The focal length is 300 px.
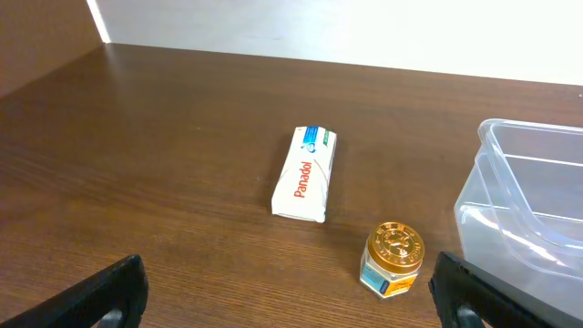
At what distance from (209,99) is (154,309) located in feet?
1.061

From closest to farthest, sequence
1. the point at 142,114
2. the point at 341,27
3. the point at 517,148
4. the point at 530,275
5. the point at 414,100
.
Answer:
the point at 530,275, the point at 517,148, the point at 142,114, the point at 414,100, the point at 341,27

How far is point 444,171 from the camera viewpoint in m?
0.350

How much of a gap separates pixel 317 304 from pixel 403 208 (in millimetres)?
138

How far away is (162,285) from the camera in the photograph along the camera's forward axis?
24.0cm

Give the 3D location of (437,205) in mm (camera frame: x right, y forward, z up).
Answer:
(153, 310, -43)

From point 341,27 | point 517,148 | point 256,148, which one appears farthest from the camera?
point 341,27

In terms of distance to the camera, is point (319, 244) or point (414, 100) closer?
point (319, 244)

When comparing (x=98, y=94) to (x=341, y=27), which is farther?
(x=341, y=27)

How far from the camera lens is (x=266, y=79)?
52.2cm

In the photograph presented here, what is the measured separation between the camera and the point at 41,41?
51.9cm

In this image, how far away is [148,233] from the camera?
27.8 cm

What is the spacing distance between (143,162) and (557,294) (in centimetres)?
39.7

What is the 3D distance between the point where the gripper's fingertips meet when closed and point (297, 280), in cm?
16.3

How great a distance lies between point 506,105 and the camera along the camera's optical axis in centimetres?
46.9

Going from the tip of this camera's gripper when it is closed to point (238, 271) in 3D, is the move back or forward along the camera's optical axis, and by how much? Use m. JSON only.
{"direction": "forward", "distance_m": 0.156}

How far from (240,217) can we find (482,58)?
1.692 feet

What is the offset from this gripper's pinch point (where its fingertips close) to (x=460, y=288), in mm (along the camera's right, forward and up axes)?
(47, -15, 0)

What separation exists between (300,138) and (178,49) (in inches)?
16.96

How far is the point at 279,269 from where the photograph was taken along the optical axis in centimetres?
25.3

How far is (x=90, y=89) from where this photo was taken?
487mm

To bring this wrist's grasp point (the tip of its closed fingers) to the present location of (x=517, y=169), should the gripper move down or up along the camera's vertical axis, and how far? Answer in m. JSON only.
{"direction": "up", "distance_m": 0.029}

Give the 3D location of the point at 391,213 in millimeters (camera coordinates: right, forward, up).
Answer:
(101, 301, -50)

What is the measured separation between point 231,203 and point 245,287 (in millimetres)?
93

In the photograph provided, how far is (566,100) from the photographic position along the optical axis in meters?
0.484

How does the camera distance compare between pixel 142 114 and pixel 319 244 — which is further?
pixel 142 114

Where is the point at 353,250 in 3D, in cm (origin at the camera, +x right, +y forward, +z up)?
(5.6, 26.9, -7.8)
